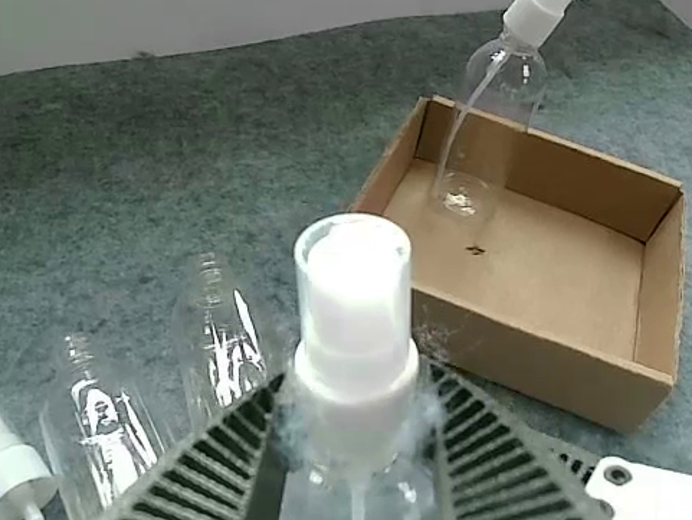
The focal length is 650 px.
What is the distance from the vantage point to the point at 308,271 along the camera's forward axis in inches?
4.11

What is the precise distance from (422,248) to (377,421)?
9.60 inches

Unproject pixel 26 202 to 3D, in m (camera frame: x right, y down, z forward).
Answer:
(-0.161, -0.029, 0.331)

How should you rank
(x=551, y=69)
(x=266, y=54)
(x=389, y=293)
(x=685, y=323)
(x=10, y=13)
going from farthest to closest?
(x=551, y=69) → (x=266, y=54) → (x=10, y=13) → (x=685, y=323) → (x=389, y=293)

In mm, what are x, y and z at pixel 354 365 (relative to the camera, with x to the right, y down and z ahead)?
(1, 18, 107)

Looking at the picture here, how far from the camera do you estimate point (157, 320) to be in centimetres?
29.3

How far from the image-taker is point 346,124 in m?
0.422

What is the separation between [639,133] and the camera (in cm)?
47.1

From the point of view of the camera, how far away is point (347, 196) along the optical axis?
1.225 feet

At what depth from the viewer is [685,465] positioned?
282mm

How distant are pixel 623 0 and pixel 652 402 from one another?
0.494 metres

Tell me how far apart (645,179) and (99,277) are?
0.958ft

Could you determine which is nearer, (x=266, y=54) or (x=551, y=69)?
(x=266, y=54)

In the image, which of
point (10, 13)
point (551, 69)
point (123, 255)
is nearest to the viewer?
point (123, 255)

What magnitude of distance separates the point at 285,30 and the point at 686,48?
1.177ft

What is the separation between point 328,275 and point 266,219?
9.91 inches

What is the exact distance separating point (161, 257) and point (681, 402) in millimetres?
260

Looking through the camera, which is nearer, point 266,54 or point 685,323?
point 685,323

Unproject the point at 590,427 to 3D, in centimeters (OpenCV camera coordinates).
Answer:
(11.0, 7.5, 28.9)

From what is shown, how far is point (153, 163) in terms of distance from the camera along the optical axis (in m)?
0.367

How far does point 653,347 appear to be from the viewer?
0.975ft

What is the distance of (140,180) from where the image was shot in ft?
1.166

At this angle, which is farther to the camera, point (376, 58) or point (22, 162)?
point (376, 58)
